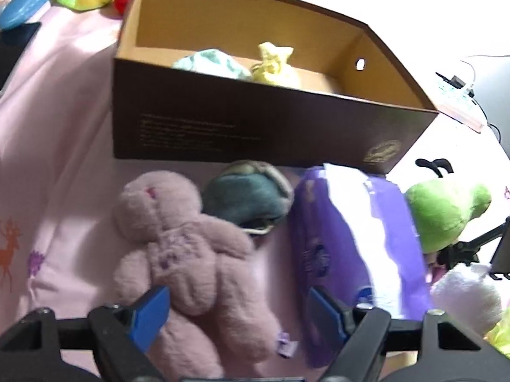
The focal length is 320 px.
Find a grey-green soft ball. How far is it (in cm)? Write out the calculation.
Pixel: (247, 195)
Edge pixels: (214, 177), (288, 212)
Apparent size = sqrt((288 - 214)^2 + (212 - 177)^2) = 82 px
True size ≈ 6.5 cm
Distance from the camera = focal length * true size / apparent size = 320 * 6.5 / 82 = 25.4 cm
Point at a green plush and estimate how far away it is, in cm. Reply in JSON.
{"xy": [446, 211], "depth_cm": 27.8}
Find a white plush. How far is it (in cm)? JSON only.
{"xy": [468, 299], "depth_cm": 23.5}
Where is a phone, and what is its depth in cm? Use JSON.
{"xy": [0, 63], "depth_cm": 30.5}
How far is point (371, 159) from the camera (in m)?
0.34
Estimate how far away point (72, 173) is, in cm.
26.5
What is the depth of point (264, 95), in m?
0.23
